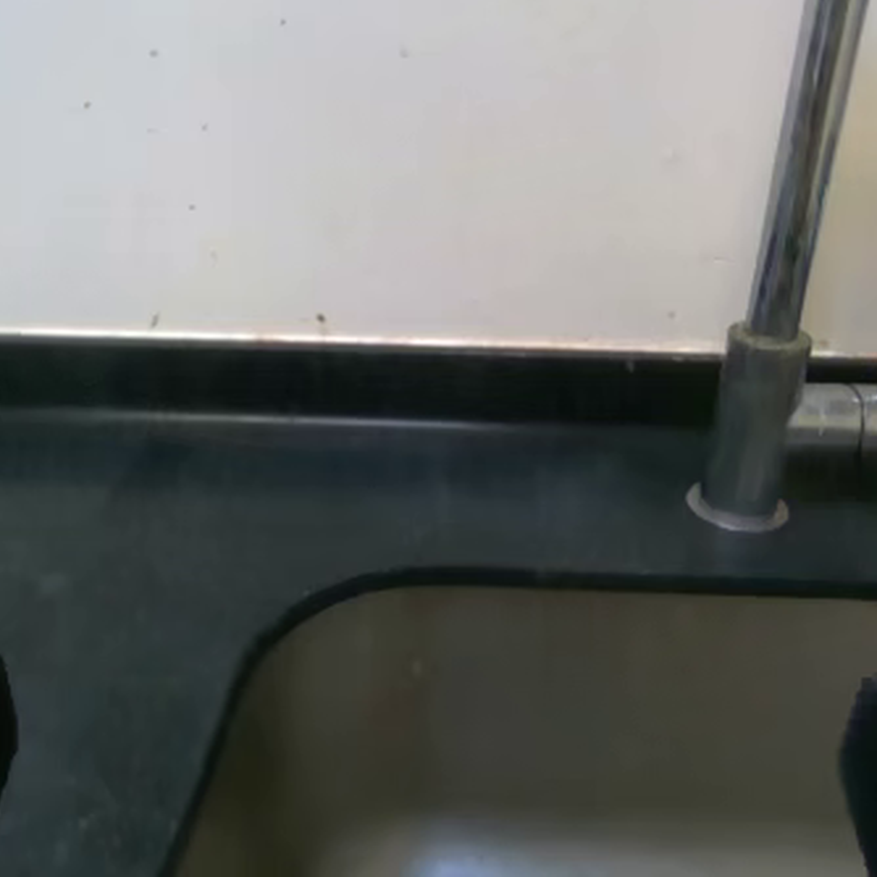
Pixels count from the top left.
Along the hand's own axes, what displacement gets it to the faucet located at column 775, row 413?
right: 14.8 centimetres; down: 11.0 centimetres; forward: 27.1 centimetres
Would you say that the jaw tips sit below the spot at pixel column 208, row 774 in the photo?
no
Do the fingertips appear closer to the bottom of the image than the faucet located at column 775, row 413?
yes
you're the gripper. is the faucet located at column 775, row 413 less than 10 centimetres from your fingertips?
no
